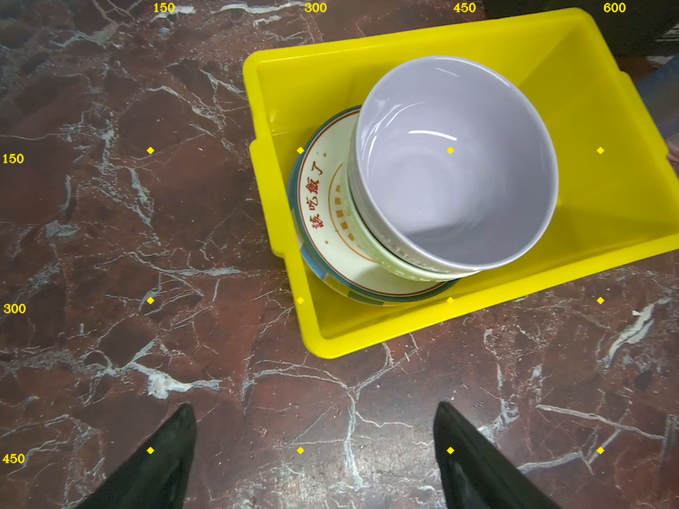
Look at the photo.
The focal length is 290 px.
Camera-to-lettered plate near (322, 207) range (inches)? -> 11.6 in
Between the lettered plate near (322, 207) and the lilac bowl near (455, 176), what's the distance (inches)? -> 5.0 in
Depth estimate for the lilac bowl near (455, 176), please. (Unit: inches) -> 10.7 in
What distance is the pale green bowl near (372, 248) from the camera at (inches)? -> 9.0 in
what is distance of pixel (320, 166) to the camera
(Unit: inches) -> 11.7 in
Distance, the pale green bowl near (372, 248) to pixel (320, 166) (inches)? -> 4.6 in
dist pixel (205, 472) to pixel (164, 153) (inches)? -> 12.1 in
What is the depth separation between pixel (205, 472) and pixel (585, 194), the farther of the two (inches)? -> 4.1 in
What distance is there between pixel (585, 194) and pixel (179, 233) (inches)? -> 18.1 in
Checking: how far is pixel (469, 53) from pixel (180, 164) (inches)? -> 13.0 in
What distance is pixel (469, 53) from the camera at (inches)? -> 12.3 in
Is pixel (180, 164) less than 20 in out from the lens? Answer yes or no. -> yes
